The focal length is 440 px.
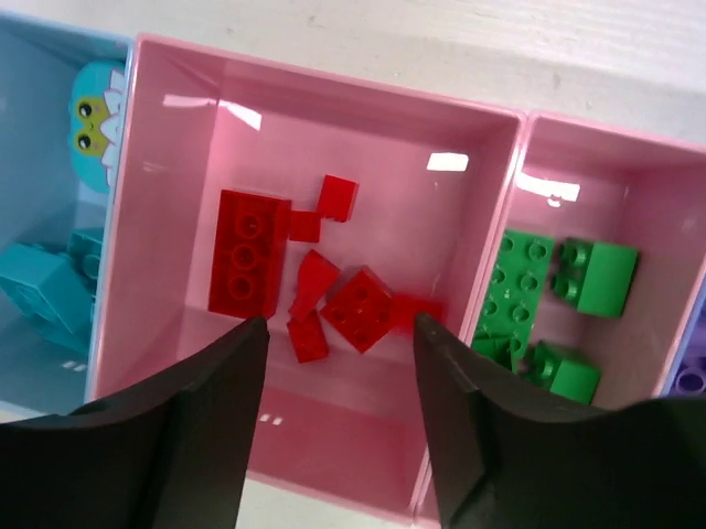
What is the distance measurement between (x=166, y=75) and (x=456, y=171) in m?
0.141

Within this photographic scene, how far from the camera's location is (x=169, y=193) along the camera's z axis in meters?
0.210

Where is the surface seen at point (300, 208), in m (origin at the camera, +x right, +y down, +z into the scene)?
(-0.029, -0.032, 0.235)

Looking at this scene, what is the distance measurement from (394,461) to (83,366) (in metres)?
0.174

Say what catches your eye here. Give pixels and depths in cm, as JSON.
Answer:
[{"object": "wide pink bin", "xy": [320, 88], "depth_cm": 17.2}]

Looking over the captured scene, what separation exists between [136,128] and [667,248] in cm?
21.8

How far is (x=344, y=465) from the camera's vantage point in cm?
19.8

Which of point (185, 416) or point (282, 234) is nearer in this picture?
point (185, 416)

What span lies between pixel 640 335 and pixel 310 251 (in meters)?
0.152

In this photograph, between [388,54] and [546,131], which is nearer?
[546,131]

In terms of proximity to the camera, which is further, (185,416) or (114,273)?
(114,273)

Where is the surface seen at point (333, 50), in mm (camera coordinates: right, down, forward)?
(-11, -113, 226)

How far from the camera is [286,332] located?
0.809 ft

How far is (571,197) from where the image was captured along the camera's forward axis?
217 millimetres

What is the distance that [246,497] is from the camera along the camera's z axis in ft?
0.885

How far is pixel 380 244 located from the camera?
0.762 feet

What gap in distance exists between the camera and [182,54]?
17.0 centimetres

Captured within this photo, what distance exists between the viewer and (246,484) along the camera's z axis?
268 mm
